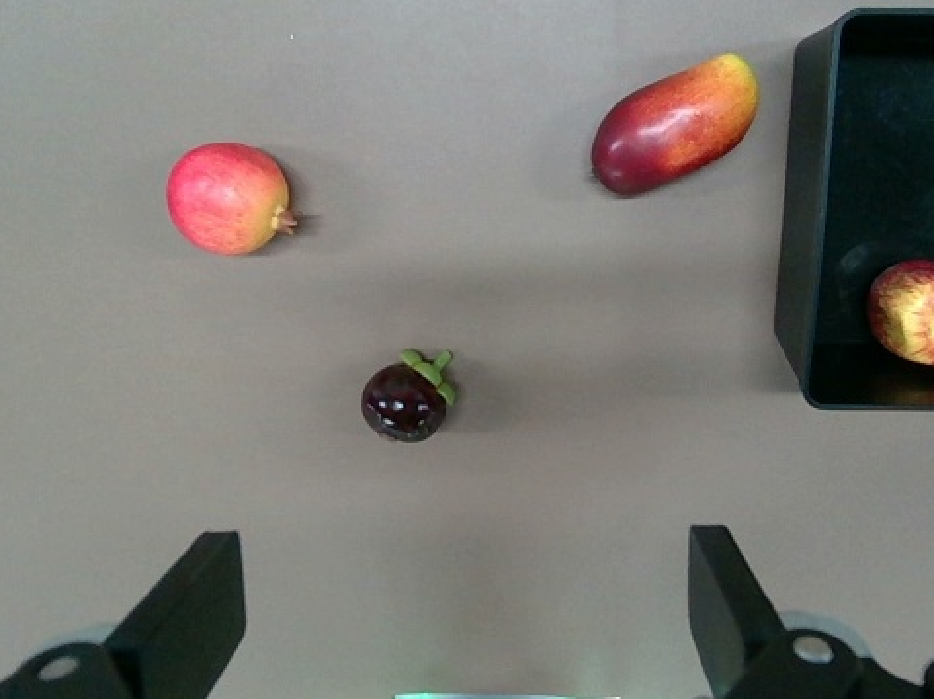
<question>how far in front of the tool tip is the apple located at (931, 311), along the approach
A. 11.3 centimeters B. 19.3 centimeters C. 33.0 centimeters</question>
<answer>C</answer>
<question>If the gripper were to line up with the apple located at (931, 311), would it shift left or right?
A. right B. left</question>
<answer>A</answer>
